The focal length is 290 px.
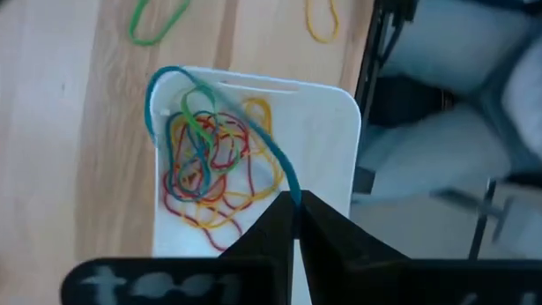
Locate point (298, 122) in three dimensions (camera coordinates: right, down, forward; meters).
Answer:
(0.026, -0.029, 0.271)

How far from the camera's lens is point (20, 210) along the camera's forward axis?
21.3 cm

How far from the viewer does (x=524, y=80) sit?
0.56 metres

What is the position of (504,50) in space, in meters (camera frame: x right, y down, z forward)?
(0.497, -0.217, 0.599)

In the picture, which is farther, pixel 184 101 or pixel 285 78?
pixel 285 78

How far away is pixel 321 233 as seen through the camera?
0.07m

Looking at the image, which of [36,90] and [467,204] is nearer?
[36,90]

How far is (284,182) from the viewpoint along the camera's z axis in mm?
273

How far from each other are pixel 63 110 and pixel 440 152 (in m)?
0.66

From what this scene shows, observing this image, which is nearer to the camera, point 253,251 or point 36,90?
point 253,251

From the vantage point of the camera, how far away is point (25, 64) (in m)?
0.20

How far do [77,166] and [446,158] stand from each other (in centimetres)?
65.7

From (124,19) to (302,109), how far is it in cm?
16.4

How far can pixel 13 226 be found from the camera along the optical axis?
21.3cm

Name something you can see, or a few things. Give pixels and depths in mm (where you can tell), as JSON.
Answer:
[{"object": "teal rubber band", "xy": [219, 92]}, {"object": "white bin", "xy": [328, 137], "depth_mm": 285}]

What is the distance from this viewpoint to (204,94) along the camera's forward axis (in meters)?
0.24

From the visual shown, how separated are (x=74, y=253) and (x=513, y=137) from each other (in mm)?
770

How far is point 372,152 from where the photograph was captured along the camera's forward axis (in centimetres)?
61.5
